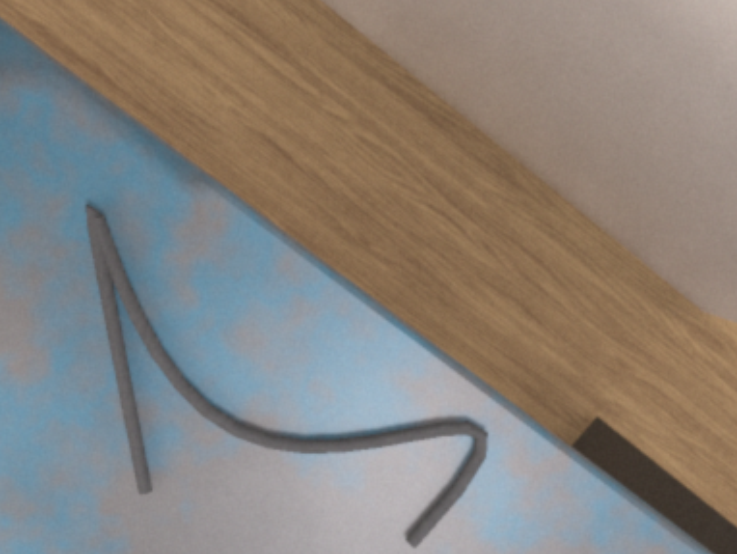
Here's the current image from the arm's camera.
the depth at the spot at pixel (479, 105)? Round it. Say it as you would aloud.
One hundred three centimetres
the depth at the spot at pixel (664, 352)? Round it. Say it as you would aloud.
One hundred twenty-four centimetres
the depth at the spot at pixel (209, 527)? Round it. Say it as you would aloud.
Twenty-nine centimetres
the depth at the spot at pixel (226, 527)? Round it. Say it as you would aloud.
Twenty-nine centimetres
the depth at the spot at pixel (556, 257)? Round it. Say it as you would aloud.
One hundred twenty centimetres
